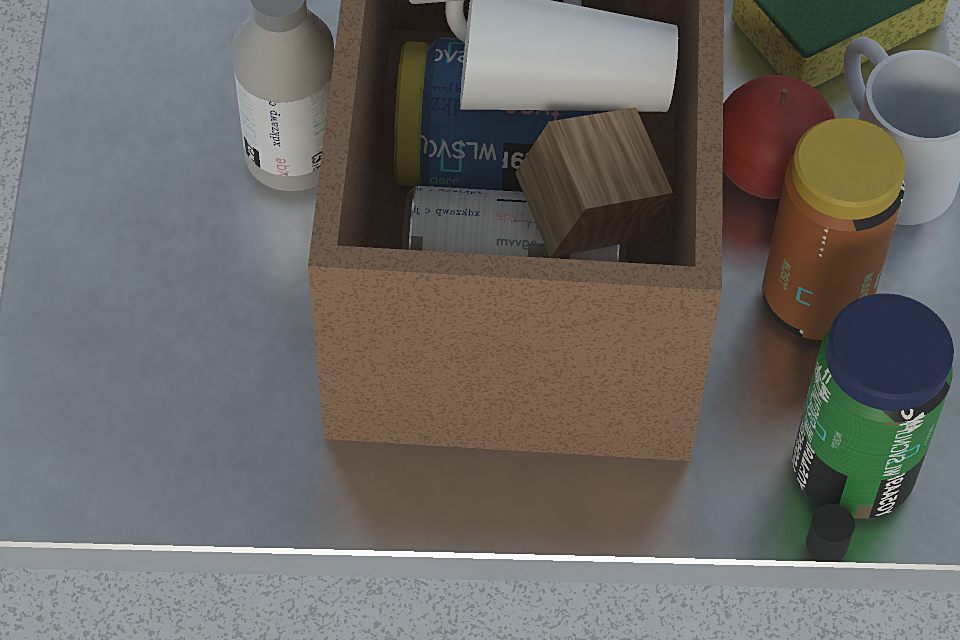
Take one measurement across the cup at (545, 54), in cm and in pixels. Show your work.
Real span ≈ 11.2 cm
Endpoints: (464, 54), (676, 56)
Span in pixels = √((676 − 464)² + (56 − 54)²) = 212 px
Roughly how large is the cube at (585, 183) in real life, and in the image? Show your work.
Real span ≈ 7.4 cm
Endpoints: (529, 207), (655, 155)
Span in pixels = √((655 − 529)² + (207 − 155)²) = 136 px
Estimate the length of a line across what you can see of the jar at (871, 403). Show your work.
Real span ≈ 6.6 cm
Endpoints: (811, 382), (935, 426)
Span in pixels = √((935 − 811)² + (426 − 382)²) = 132 px
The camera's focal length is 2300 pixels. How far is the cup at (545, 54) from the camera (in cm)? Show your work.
Distance from the camera = focal length × real span / span in pixels = 2300 × 11.2 / 212 = 121.5 cm
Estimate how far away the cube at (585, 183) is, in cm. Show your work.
Distance from the camera = focal length × real span / span in pixels = 2300 × 7.4 / 136 = 125.1 cm
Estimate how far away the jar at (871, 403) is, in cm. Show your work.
Distance from the camera = focal length × real span / span in pixels = 2300 × 6.6 / 132 = 115.0 cm
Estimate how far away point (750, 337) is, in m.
1.293
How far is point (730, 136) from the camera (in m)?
1.306
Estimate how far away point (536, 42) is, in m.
1.197
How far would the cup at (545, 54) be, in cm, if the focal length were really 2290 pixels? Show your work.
Distance from the camera = focal length × real span / span in pixels = 2290 × 11.2 / 212 = 121.0 cm
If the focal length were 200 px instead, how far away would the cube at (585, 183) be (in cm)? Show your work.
Distance from the camera = focal length × real span / span in pixels = 200 × 7.4 / 136 = 10.9 cm
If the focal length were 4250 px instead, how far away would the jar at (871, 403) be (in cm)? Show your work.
Distance from the camera = focal length × real span / span in pixels = 4250 × 6.6 / 132 = 212.5 cm
